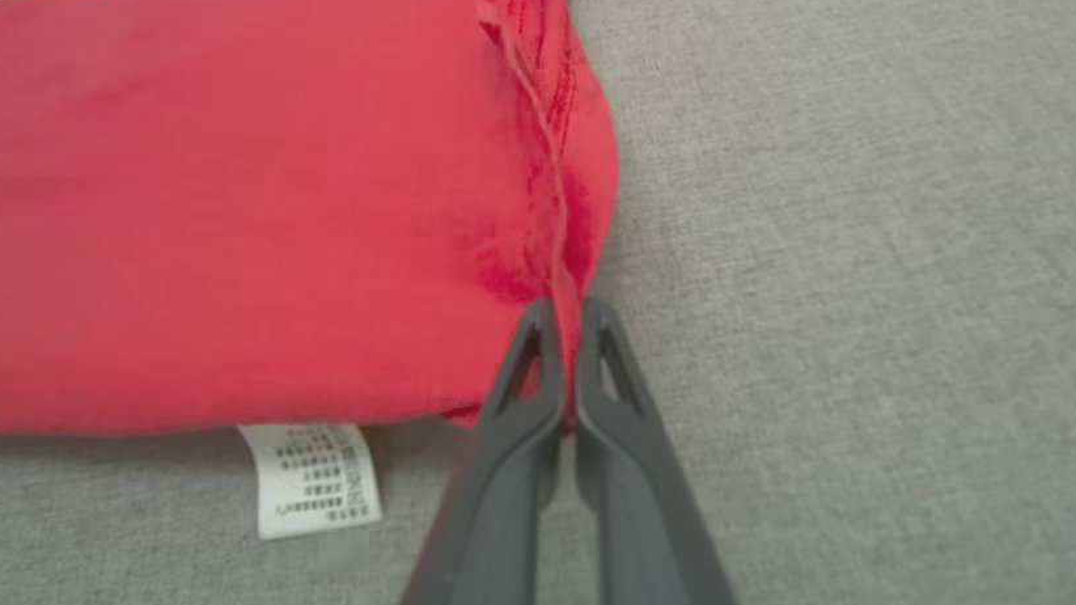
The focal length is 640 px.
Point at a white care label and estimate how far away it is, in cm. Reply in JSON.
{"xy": [320, 494], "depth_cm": 12.6}
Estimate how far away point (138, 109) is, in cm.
23.0
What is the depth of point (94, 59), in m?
0.264
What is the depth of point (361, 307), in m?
0.151
